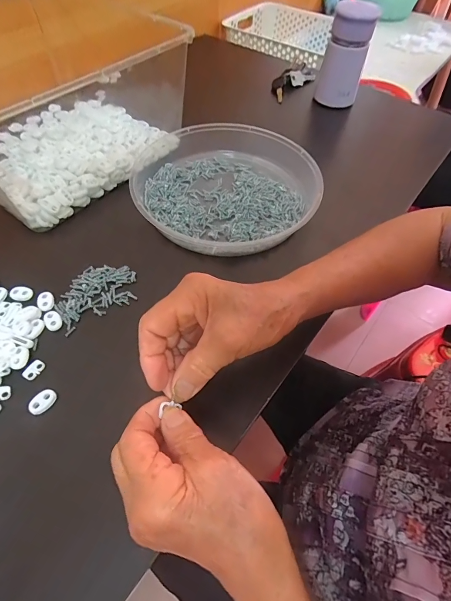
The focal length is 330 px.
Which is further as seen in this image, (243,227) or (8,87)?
(8,87)

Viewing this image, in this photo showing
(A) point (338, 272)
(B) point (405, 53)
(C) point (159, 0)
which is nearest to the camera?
(A) point (338, 272)

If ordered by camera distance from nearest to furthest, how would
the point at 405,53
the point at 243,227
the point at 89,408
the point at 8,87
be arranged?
the point at 89,408, the point at 243,227, the point at 8,87, the point at 405,53

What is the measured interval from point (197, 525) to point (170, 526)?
0.013 metres

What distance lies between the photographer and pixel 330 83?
0.573m

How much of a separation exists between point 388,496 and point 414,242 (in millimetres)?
206

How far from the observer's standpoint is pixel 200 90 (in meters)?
0.692

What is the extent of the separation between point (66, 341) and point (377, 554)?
310mm

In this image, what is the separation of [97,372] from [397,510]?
0.272m

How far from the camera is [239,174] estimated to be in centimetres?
47.3

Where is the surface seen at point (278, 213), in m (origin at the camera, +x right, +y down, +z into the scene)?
(0.067, -0.111, 0.425)

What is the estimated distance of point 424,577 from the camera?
20.6cm

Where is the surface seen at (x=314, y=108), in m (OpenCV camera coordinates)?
(0.165, -0.355, 0.617)

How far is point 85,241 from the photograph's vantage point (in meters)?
0.406

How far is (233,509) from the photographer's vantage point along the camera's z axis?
17.5 cm

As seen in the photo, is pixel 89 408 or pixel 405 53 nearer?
pixel 89 408

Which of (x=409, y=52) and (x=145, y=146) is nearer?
(x=145, y=146)

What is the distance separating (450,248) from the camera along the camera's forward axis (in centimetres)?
28.5

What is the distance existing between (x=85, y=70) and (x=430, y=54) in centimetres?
104.4

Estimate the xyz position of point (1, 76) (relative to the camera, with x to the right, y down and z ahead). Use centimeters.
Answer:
(-36.5, -36.6, 54.6)

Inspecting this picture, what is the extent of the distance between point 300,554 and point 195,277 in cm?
28.0

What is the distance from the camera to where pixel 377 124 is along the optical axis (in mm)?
617

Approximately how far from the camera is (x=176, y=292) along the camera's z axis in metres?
0.221
